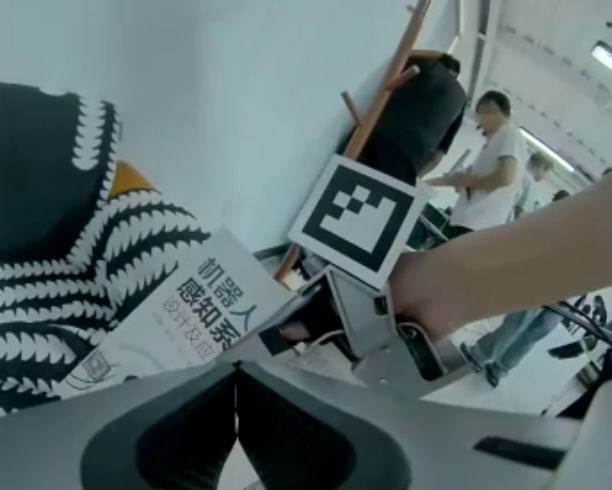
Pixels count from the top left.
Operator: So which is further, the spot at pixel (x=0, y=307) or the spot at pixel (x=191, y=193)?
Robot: the spot at pixel (x=191, y=193)
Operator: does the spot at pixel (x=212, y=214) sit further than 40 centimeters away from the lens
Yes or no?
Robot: yes
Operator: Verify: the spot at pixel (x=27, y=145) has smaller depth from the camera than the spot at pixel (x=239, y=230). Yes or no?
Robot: yes
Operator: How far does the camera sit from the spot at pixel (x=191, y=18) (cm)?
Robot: 40.1 centimeters
